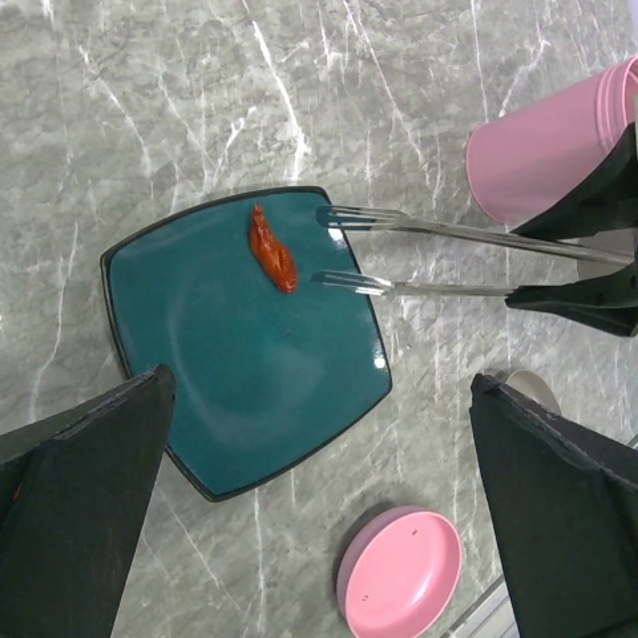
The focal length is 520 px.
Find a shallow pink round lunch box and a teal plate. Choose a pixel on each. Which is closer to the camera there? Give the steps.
Shallow pink round lunch box: pixel (400, 568), depth ≈ 42.9 cm
Teal plate: pixel (279, 371), depth ≈ 36.8 cm
Depths: 36.8 < 42.9
Answer: teal plate
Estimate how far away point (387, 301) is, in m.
0.45
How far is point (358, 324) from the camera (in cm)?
40.6
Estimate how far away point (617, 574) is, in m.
0.07
